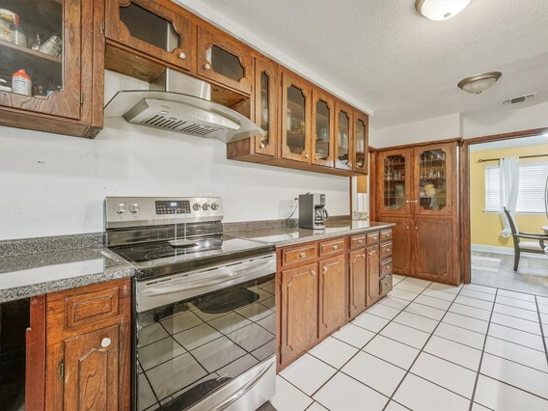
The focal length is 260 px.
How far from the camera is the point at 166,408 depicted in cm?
110

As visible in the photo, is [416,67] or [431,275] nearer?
[416,67]

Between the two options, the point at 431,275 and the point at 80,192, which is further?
the point at 431,275

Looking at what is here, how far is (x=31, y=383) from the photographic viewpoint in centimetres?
84

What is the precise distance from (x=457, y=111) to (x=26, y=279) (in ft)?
14.9

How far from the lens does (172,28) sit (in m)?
1.53

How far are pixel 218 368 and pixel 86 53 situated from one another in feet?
5.43

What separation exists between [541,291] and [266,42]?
4.37 meters

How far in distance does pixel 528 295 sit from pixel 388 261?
1832mm

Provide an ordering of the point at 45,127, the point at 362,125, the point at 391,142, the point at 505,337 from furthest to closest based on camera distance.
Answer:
the point at 391,142 > the point at 362,125 > the point at 505,337 > the point at 45,127

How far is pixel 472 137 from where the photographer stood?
3639mm

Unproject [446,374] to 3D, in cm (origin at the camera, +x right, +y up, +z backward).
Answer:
(116, -114, -174)

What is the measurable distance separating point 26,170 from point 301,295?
1774 mm

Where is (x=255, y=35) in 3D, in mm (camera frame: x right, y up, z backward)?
(-142, 1277, -1928)

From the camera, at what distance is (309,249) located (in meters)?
1.92

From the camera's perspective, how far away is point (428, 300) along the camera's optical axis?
9.96 ft

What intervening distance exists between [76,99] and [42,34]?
0.32 m

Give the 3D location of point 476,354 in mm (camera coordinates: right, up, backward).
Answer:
(1537, -1133, -1968)

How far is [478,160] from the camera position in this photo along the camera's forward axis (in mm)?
5864

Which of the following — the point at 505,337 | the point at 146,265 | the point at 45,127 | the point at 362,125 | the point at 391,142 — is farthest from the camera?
the point at 391,142

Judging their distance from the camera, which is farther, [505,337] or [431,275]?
[431,275]

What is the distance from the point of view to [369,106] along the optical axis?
10.9ft

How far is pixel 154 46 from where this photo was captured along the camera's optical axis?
1.44 meters
